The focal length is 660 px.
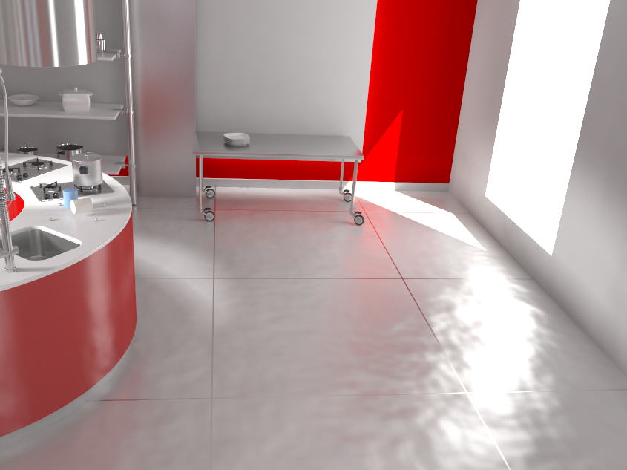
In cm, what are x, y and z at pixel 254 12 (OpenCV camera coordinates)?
(-56, -208, 616)

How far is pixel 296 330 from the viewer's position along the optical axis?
4.44 metres

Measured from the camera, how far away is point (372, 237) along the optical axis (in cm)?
605

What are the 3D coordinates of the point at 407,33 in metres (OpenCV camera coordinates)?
(0.96, -2.05, 6.71)

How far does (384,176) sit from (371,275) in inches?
87.7

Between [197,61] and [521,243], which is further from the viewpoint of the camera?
[197,61]

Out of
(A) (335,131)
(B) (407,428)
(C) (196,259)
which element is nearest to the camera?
(B) (407,428)

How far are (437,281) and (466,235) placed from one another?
112 cm

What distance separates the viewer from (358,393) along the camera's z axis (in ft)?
12.6

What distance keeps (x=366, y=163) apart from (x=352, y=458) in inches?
171

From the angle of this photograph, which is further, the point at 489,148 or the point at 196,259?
the point at 489,148

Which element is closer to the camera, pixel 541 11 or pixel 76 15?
pixel 76 15

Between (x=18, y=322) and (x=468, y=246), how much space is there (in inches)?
160

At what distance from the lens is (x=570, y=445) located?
3.55m

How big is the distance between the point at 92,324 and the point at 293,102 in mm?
3689

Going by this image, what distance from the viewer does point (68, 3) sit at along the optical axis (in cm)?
370

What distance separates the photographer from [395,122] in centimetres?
706

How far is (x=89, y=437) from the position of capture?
3.33 m

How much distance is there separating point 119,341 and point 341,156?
116 inches

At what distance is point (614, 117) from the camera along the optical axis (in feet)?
14.3

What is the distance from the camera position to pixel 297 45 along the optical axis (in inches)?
249

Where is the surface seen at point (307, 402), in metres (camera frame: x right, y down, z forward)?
(-0.03, 0.95, 3.72)

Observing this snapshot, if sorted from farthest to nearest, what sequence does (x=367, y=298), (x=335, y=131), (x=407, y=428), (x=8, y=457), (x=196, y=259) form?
(x=335, y=131)
(x=196, y=259)
(x=367, y=298)
(x=407, y=428)
(x=8, y=457)
